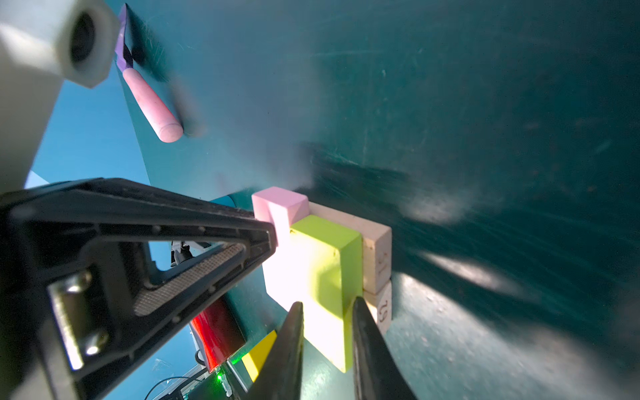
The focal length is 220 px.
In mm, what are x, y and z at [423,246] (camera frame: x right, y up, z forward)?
(41, -24, 91)

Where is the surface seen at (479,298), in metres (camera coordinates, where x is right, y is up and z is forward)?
(0.057, -0.039, 0.081)

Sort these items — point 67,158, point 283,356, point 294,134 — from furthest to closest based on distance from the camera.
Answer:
point 67,158 → point 294,134 → point 283,356

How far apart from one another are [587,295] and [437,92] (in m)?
0.07

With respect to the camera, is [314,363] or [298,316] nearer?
[298,316]

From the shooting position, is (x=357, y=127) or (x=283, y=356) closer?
(x=283, y=356)

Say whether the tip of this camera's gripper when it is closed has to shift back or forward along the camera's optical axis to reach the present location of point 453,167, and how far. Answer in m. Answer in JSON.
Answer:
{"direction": "back", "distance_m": 0.018}

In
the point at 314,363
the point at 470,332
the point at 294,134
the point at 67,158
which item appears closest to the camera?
the point at 470,332

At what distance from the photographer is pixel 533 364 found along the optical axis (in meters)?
0.07

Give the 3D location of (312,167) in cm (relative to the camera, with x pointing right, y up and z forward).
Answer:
(-0.6, 0.8, 12.4)

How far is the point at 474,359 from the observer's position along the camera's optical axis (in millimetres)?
88

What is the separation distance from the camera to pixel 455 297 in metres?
0.09

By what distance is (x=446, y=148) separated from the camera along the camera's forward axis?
76mm

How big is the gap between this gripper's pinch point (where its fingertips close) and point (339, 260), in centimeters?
2.7

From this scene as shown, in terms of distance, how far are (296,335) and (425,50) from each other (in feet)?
0.32

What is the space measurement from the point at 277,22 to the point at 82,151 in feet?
1.88

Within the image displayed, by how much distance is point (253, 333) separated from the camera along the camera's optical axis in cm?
27.0

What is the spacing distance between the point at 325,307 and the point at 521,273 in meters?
0.07

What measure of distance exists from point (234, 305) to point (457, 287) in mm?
291

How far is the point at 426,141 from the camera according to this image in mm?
80

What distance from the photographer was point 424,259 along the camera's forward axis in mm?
92

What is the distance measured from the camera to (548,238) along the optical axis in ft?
0.21

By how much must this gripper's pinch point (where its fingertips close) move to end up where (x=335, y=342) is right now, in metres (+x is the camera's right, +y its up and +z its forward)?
(0.006, -0.013, 0.001)

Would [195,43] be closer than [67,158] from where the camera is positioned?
Yes

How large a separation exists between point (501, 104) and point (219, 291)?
124mm

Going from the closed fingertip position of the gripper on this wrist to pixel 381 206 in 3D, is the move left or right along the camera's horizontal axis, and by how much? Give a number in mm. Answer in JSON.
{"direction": "right", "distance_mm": 27}

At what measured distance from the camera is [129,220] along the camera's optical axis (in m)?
0.08
